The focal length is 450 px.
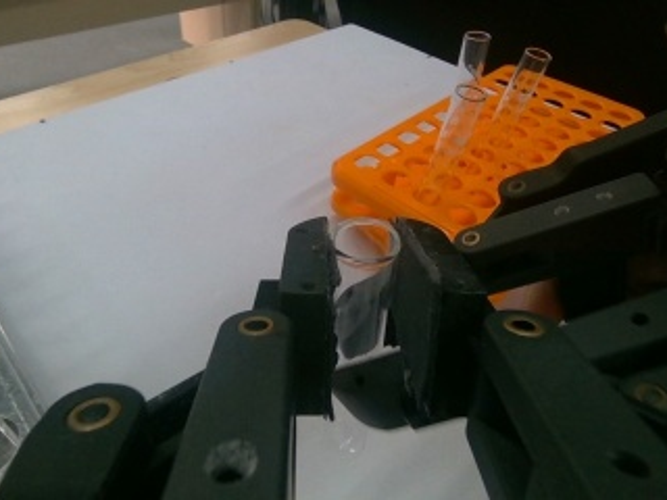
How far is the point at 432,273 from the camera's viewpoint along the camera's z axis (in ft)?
0.276

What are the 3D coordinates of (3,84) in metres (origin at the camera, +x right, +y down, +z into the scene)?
(-1.318, -0.661, 1.736)

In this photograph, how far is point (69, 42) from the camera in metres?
2.061

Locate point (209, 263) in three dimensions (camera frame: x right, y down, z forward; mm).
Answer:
(-77, 8, 277)

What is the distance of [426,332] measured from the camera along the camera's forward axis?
0.273 ft

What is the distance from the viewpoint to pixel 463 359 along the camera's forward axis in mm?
82

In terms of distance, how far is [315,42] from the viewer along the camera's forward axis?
536mm

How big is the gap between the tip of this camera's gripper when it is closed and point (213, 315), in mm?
159

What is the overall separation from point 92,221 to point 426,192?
0.709 ft

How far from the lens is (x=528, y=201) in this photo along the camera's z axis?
134 millimetres

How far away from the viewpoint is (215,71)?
1.512 ft

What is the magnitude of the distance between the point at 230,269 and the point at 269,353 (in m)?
0.215

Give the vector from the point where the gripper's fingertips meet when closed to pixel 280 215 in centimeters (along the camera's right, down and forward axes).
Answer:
(-4.2, -2.6, 20.2)

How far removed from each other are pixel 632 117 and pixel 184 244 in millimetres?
344

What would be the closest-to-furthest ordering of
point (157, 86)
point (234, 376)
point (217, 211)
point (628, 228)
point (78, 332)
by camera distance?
1. point (234, 376)
2. point (628, 228)
3. point (78, 332)
4. point (217, 211)
5. point (157, 86)

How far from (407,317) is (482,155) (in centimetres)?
24.2

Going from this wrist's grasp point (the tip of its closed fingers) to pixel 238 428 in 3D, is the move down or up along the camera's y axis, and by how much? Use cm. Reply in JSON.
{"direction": "down", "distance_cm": 1.9}

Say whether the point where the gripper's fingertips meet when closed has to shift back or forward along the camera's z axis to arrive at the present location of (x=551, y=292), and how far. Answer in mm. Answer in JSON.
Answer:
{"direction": "forward", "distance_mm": 32}

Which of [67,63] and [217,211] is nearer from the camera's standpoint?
[217,211]

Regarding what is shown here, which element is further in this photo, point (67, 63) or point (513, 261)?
point (67, 63)

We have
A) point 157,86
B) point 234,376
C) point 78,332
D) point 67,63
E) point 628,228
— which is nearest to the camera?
point 234,376

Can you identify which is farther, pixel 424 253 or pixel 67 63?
pixel 67 63

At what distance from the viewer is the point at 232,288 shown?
26.4 cm

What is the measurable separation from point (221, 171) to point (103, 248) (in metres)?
0.107

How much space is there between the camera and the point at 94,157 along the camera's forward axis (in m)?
0.343

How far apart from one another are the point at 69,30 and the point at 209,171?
4.408 feet

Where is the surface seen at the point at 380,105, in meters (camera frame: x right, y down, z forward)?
(0.045, -0.140, 0.439)
